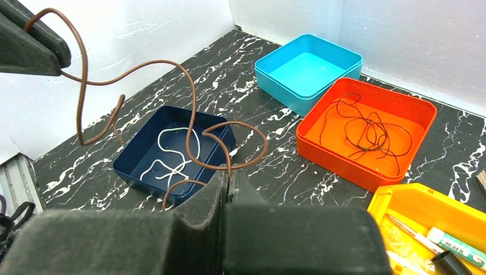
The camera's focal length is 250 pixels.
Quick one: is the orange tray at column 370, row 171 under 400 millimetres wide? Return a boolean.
true
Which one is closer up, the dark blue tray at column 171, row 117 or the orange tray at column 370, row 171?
the orange tray
